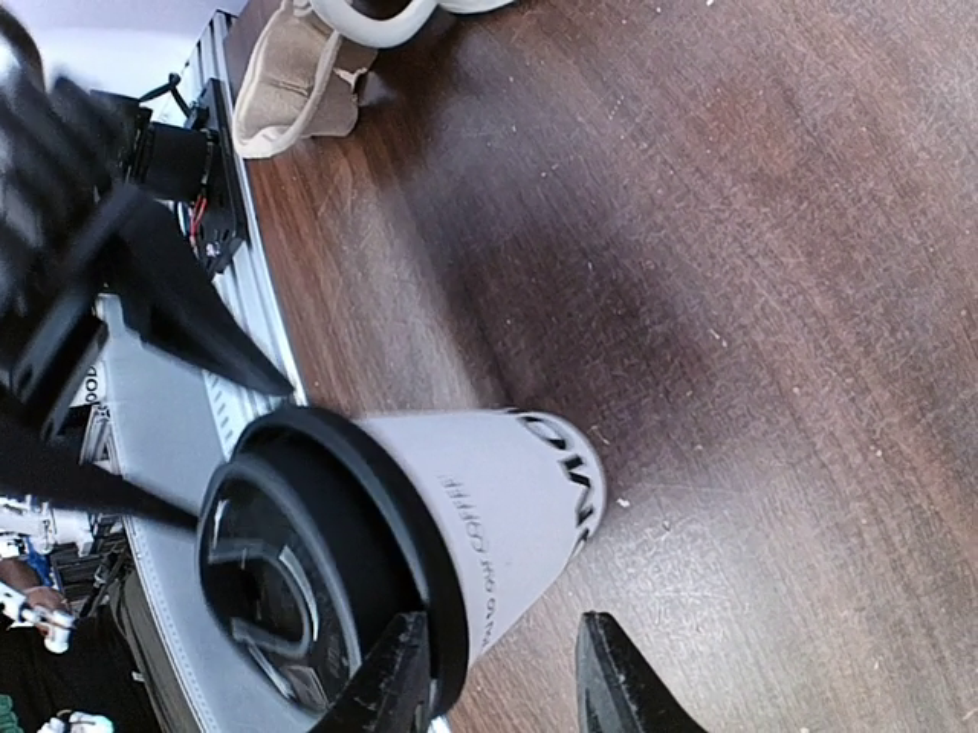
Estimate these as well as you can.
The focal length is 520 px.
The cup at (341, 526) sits 1.5 in from the gripper's fingertips.
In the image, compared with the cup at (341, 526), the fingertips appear lower.
